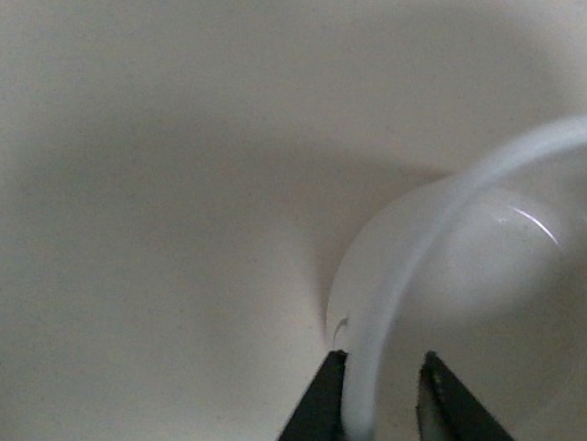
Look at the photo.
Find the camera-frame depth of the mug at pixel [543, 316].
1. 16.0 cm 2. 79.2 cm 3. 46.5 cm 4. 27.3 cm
1
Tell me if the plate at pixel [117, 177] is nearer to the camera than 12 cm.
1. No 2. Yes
1
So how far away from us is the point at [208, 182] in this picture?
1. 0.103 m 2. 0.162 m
2
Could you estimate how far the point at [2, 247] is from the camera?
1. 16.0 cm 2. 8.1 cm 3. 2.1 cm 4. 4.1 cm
1
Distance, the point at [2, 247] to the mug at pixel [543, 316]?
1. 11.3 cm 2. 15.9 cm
2
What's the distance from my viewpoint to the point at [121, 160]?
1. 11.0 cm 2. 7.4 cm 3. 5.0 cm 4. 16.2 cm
4
